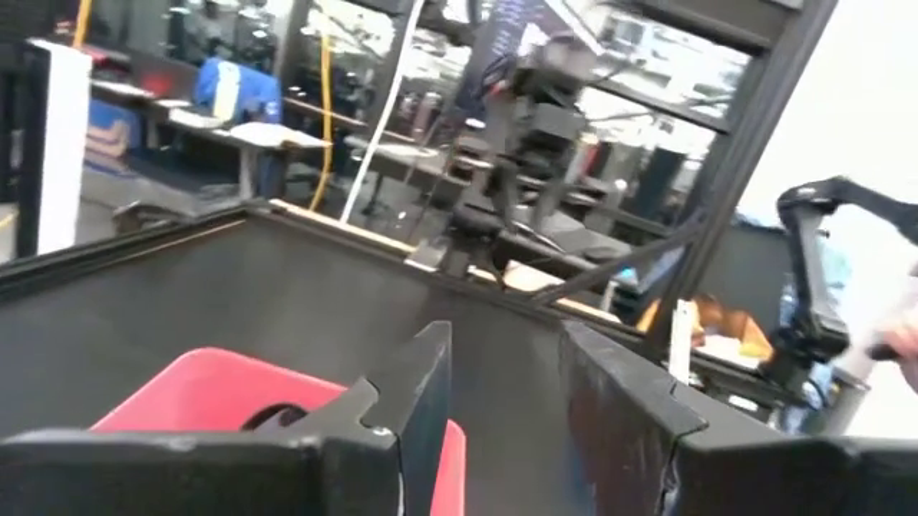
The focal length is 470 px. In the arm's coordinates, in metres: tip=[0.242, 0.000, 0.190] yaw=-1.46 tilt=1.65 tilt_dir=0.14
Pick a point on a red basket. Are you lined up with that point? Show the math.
Red basket: pixel (215, 394)
Going straight down, the gripper lands: below the image
Error right in the image ≈ -0.126 m
Error up in the image ≈ 0.174 m
Image right, in the arm's axes = (cos(yaw), sin(yaw)) = (cos(-1.46), sin(-1.46)) = (0.111, -0.994)
Image up, in the arm's axes = (-sin(yaw), cos(yaw)) = (0.994, 0.111)
Move = error right × image right + error up × image up = -0.126 × (0.111, -0.994) + 0.174 × (0.994, 0.111) = (0.159, 0.145) m
Target = tip + move = (0.242, 0.000) + (0.159, 0.145) = (0.401, 0.145) m
Distance to move = √(0.159² + 0.145²) = 0.215 m
Lined up (within 0.02 m)? 0.215 ≥ 0.02, so no
